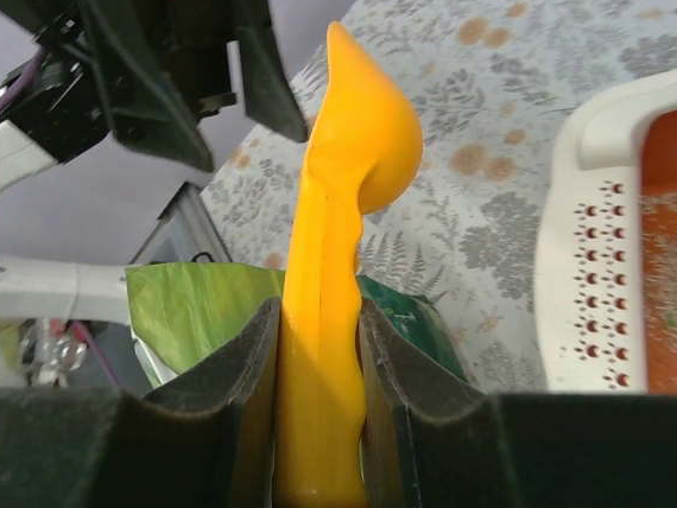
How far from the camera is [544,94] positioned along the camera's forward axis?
0.499 meters

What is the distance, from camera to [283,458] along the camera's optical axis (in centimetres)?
10.7

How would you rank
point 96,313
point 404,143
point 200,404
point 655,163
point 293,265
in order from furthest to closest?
point 96,313, point 655,163, point 404,143, point 293,265, point 200,404

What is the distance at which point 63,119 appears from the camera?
343mm

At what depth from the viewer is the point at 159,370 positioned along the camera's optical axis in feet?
0.864

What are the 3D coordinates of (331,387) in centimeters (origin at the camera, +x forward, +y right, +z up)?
(11.4, -0.2, -3.3)

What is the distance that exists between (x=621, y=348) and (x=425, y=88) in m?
0.412

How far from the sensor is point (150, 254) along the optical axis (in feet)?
2.903

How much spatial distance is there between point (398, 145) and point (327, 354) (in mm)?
92

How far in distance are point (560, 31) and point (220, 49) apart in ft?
1.291

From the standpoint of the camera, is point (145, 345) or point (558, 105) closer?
point (145, 345)

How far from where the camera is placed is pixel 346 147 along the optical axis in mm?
169

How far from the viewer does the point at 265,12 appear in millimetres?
296

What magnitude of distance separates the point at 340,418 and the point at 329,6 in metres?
0.809

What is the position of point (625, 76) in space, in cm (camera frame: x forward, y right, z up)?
(45.4, 27.9, 17.3)

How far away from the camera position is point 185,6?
0.278 metres

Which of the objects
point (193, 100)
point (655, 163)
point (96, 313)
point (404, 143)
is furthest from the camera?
point (96, 313)

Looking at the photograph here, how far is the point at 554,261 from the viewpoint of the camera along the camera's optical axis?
1.083ft

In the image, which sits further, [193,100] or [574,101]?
[574,101]

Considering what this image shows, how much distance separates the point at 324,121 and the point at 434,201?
1.270ft

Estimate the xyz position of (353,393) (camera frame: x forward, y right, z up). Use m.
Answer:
(0.114, 0.004, -0.034)

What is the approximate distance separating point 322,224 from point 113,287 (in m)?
0.472

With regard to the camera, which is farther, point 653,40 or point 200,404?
point 653,40
